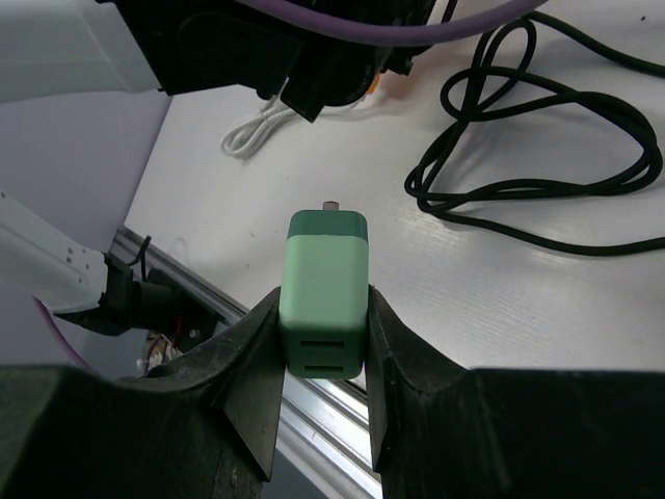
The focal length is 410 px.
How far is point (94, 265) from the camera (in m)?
0.440
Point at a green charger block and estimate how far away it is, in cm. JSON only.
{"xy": [325, 286], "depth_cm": 12.1}
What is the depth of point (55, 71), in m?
0.198
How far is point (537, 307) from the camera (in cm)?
29.2
